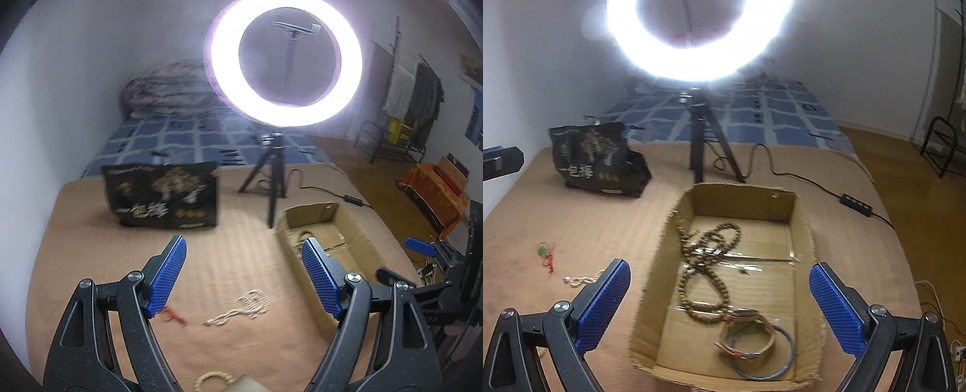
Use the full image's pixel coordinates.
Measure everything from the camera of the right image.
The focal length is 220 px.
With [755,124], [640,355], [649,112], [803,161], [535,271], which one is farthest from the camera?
[649,112]

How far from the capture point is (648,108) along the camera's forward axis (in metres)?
0.85

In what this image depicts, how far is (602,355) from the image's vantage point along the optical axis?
0.607 ft

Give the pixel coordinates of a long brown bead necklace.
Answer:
[709, 271]

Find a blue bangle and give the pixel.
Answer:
(767, 354)

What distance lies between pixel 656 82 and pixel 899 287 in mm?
1216

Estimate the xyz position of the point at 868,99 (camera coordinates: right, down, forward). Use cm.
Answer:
(111.5, -74.0, 133.6)

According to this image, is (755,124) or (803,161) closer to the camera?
(803,161)

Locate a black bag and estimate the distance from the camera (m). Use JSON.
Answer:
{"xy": [594, 162], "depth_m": 0.382}

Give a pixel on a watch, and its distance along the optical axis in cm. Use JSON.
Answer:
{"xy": [746, 329], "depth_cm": 21.8}

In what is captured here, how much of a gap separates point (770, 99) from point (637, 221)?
2.671ft

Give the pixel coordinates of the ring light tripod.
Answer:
[702, 134]

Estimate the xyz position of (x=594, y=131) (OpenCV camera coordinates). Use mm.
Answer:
(-235, -118, 340)

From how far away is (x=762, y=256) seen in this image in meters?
0.30

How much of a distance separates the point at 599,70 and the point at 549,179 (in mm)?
634

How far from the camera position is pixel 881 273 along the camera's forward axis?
10.49 inches

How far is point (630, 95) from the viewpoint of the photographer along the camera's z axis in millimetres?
1047

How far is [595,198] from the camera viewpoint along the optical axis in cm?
40.3

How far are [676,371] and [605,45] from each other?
1.19m

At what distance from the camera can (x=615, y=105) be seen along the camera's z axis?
0.97m

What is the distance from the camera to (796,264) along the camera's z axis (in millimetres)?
275

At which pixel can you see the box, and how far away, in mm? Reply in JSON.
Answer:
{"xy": [804, 235], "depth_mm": 268}

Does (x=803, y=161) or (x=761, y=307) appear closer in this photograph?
(x=761, y=307)
